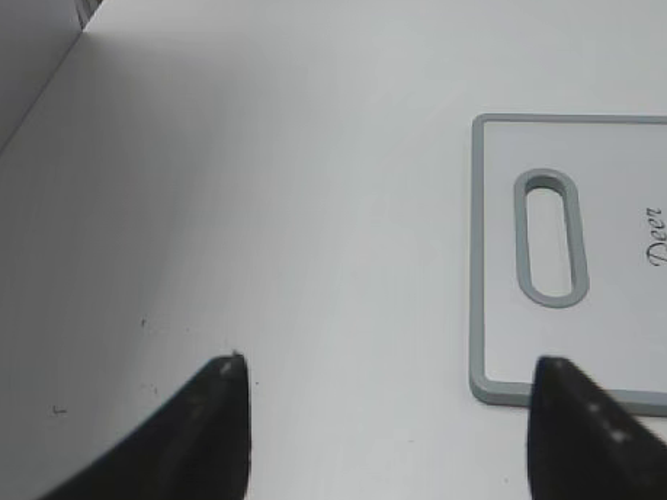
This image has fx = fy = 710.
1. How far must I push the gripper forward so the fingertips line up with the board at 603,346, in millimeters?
Roughly 241 millimeters.
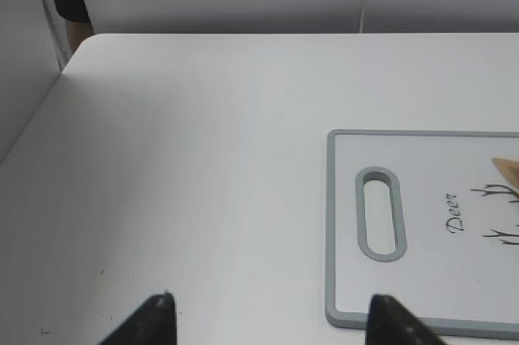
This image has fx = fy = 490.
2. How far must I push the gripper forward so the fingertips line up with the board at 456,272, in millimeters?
Roughly 253 millimeters.
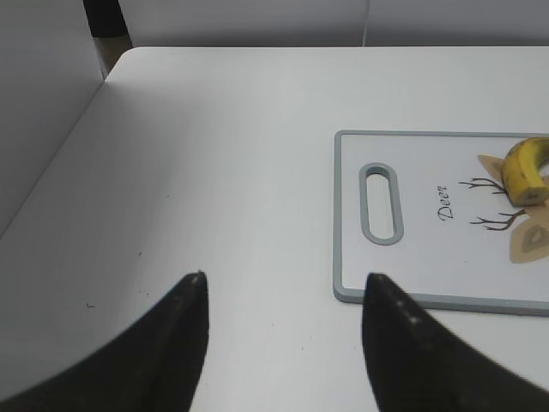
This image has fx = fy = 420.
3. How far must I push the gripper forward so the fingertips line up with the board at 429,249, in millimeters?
Roughly 258 millimeters.
